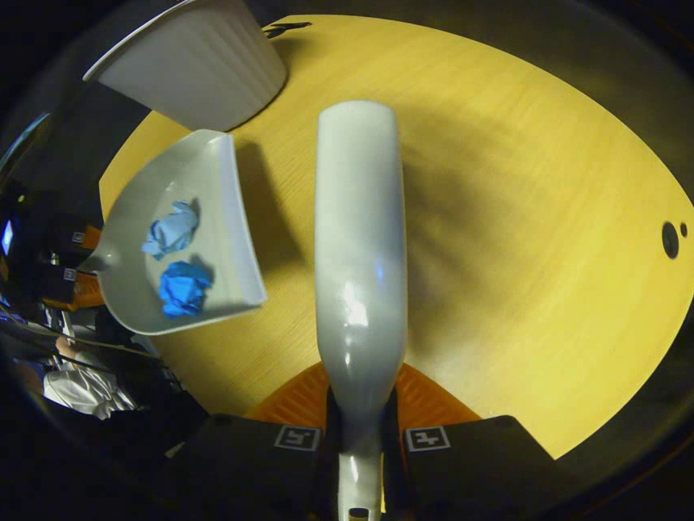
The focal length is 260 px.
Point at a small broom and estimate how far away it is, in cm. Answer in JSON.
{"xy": [357, 237], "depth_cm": 9.5}
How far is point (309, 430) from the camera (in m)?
0.065
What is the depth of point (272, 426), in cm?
6.4
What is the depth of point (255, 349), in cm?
19.1
